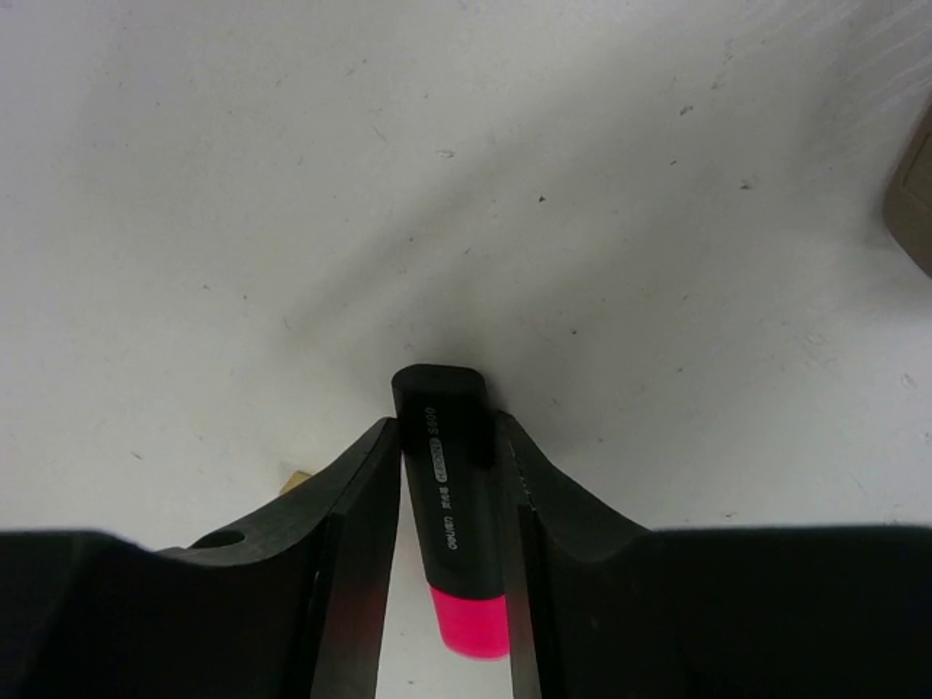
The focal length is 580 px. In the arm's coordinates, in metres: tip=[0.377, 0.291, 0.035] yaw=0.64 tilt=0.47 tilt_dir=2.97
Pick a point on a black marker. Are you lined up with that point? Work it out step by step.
Black marker: at (441, 401)
Going straight down, the gripper lands at: (448, 427)
Error right in the image ≈ 0.001 m
Error up in the image ≈ 0.011 m
Image right, in the arm's axes = (cos(yaw), sin(yaw)) = (cos(0.64), sin(0.64)) = (0.802, 0.597)
Image up, in the arm's axes = (-sin(yaw), cos(yaw)) = (-0.597, 0.802)
Move = error right * image right + error up * image up = 0.001 * (0.802, 0.597) + 0.011 * (-0.597, 0.802) = (-0.006, 0.009) m
Goal = tip + move = (0.377, 0.291) + (-0.006, 0.009) = (0.371, 0.300) m
Distance to move = sqrt((-0.006)^2 + 0.009^2) = 0.011 m
Lined up (within 0.02 m)? 0.011 < 0.02, so yes
